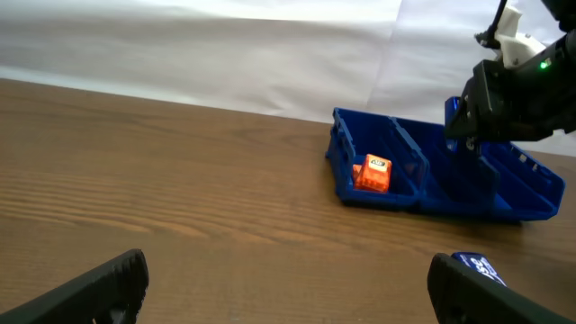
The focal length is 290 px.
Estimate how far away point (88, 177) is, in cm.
36.6
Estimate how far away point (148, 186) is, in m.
0.370
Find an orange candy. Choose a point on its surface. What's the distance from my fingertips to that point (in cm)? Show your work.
Where the fingertips would meet: pixel (282, 270), depth ≈ 9.6 cm
Orange candy: pixel (373, 180), depth ≈ 38.5 cm
Ahead = object depth − fingertip depth = 38.5 − 9.6 = 28.9 cm
Right of the fingertips ≈ 12.0 cm
Down from the fingertips ≈ -1.2 cm
Total distance = √(ahead² + right² + down²) = √(28.9² + 12.0² + (-1.2)²) = 31.3 cm
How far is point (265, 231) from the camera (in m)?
0.335
